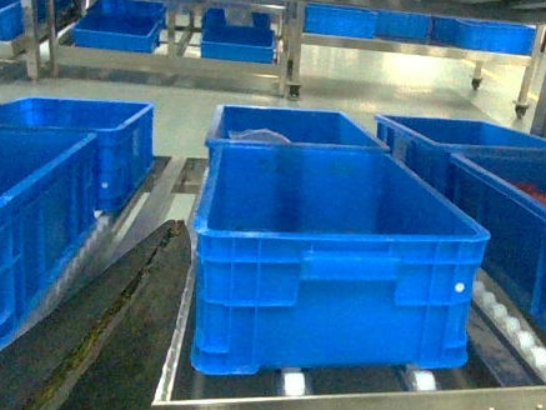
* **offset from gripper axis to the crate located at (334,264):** 0.4 inches to the left, then 11.3 inches down
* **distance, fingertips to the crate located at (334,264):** 16.4 inches
